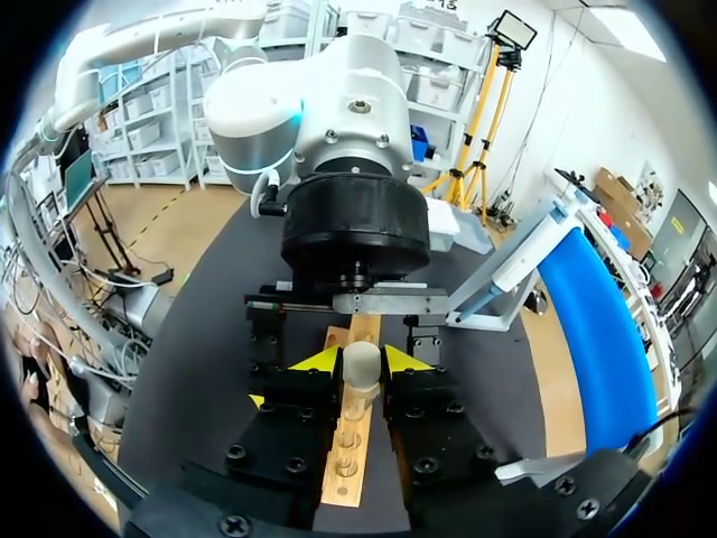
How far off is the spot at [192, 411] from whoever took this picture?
about 21.8 cm
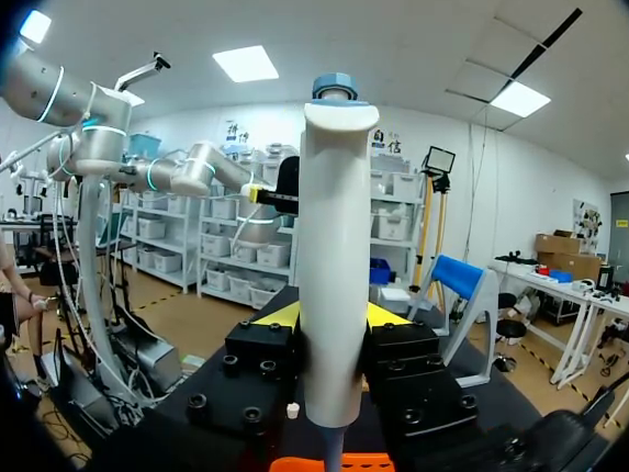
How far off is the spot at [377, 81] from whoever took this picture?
about 202.6 cm
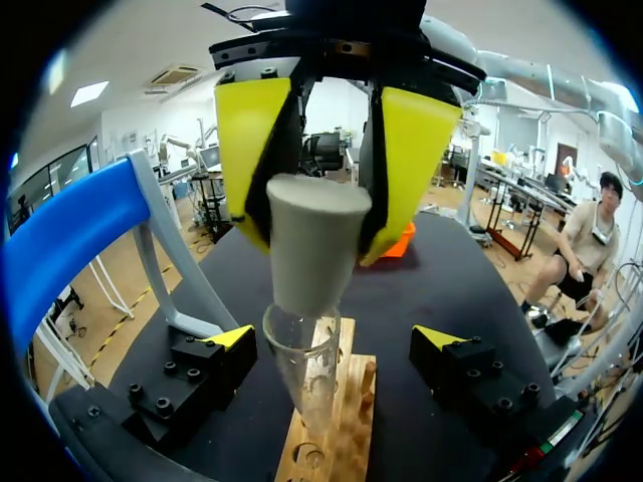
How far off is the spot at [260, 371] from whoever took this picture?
about 23.2 cm
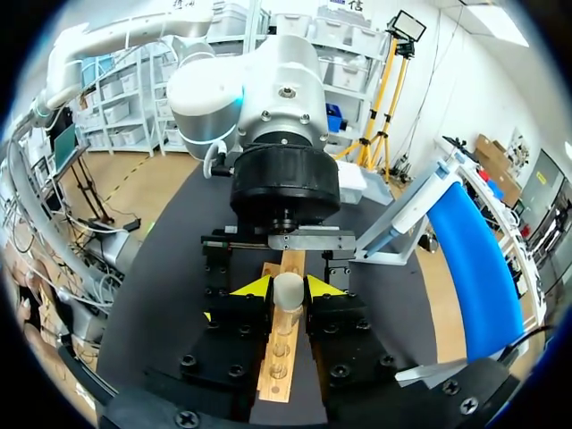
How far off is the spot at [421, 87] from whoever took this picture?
about 151.1 cm
